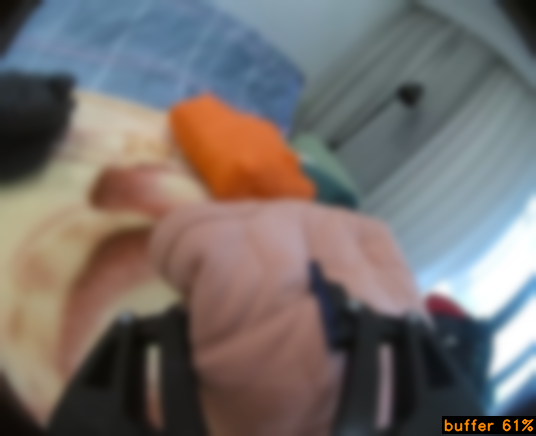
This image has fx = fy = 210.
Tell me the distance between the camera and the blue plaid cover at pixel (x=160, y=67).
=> Approx. 21.2 in.
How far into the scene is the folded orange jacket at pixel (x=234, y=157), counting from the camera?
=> Approx. 10.7 in.
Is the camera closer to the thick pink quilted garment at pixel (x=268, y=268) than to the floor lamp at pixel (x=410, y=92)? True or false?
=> True.
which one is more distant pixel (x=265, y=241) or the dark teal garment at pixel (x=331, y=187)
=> The dark teal garment at pixel (x=331, y=187).
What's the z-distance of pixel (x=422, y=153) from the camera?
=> Approx. 35.9 in.
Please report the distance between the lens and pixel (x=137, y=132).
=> Approx. 14.2 in.
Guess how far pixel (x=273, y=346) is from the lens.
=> Approx. 2.8 in.
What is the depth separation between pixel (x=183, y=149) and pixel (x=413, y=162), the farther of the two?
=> Approx. 24.3 in.
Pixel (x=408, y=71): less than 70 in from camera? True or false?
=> True.
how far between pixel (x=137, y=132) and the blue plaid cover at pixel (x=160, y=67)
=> Approx. 16.2 in.
